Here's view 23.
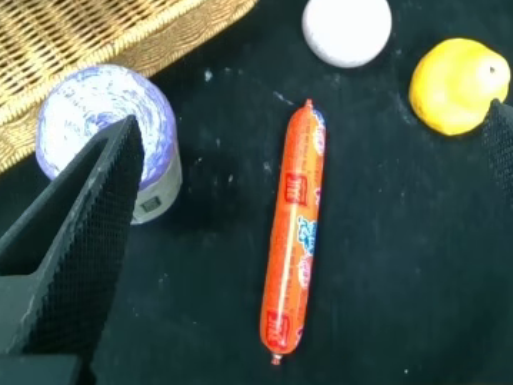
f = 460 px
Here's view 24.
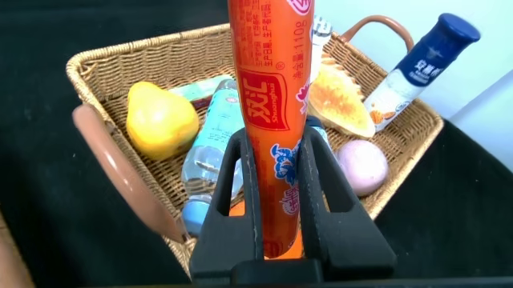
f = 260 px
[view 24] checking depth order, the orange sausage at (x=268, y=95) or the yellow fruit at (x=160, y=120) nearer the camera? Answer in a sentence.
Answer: Pretty sure it's the orange sausage.
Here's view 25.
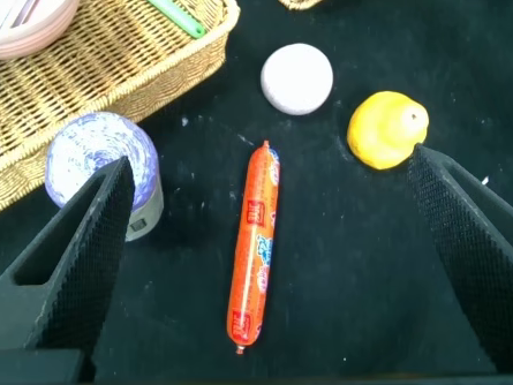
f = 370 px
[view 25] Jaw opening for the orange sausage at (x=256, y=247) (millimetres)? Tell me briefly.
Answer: Roughly 30 mm.
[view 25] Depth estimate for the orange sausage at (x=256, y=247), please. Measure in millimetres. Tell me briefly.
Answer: 301 mm.
